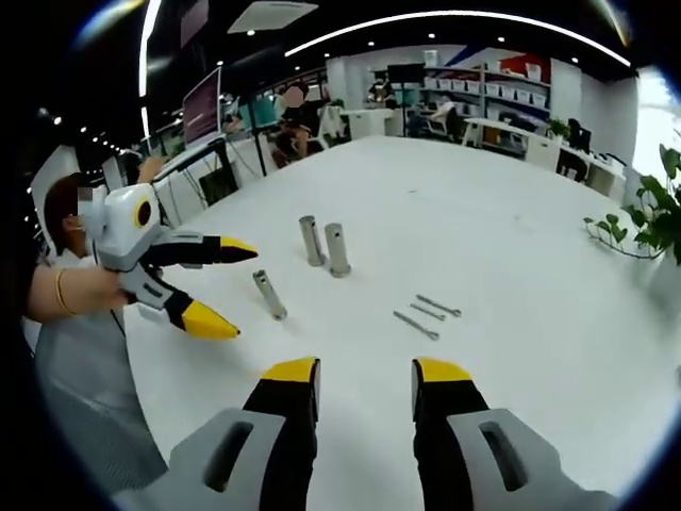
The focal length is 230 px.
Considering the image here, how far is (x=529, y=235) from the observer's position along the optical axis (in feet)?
0.974

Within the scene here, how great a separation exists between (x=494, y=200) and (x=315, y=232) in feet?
1.222

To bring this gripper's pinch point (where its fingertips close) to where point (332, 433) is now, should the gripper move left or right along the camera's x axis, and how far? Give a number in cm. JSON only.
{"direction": "left", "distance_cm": 2.2}

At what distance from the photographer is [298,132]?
6.646ft

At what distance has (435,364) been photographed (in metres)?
0.090

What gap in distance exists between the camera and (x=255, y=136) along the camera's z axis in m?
1.507

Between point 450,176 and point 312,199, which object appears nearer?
point 312,199

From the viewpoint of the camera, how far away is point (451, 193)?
0.424 meters

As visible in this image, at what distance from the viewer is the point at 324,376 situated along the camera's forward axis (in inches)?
6.90

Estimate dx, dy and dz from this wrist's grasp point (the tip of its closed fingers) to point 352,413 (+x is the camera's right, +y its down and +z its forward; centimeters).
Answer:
(-0.6, 6.1, 2.2)

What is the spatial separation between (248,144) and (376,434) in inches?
87.08

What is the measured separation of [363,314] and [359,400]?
0.294 ft

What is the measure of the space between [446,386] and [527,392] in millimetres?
148

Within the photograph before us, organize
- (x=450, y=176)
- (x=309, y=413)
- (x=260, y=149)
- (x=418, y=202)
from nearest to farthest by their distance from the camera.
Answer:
(x=309, y=413)
(x=418, y=202)
(x=450, y=176)
(x=260, y=149)

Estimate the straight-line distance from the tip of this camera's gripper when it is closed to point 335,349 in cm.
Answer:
7.7

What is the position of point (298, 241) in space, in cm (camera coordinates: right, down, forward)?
(-8.7, -2.8, 33.7)

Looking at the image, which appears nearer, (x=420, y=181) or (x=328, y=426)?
(x=328, y=426)

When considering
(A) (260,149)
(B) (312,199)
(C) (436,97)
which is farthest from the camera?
(C) (436,97)

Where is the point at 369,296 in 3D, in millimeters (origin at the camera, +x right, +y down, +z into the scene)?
(16, 41, 242)

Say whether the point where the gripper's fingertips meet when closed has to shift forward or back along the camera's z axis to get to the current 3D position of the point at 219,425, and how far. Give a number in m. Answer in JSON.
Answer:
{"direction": "back", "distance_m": 0.080}

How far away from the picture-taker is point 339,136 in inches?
132.17

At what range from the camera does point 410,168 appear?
1.835 feet

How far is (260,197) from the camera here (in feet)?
1.652

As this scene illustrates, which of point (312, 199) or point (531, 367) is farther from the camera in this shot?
point (312, 199)

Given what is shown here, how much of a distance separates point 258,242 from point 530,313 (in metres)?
0.401

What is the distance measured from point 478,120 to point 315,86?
4440 mm

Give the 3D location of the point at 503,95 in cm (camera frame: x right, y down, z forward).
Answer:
(316.9, -349.6, 301.4)
